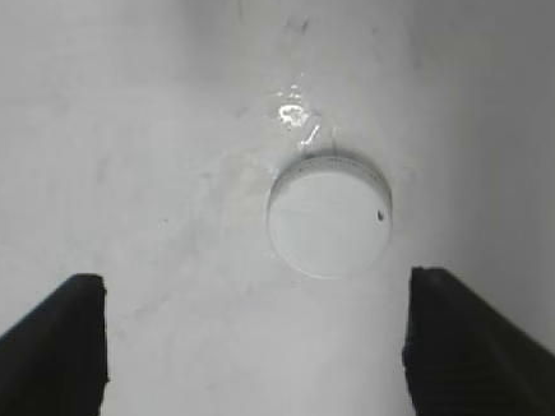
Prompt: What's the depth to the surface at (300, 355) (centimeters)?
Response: Approximately 22.2cm.

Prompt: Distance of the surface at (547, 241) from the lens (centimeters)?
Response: Approximately 19.3cm.

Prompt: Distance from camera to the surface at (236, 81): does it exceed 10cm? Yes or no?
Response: Yes.

